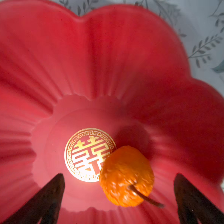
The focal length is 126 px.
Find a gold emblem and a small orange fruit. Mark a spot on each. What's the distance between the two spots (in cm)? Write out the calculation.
Gold emblem: pixel (83, 153), depth ~ 14.3 cm
Small orange fruit: pixel (126, 176), depth ~ 10.7 cm
Gap in the image plane ~ 4.8 cm
Depth gap = 14.3 - 10.7 = 3.6 cm
Straight-line distance = sqrt(gap in the image plane**2 + depth gap**2) = sqrt(4.8**2 + 3.6**2) = 6.0 cm
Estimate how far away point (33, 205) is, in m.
0.06
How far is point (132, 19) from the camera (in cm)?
8.8
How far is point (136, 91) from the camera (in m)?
0.13
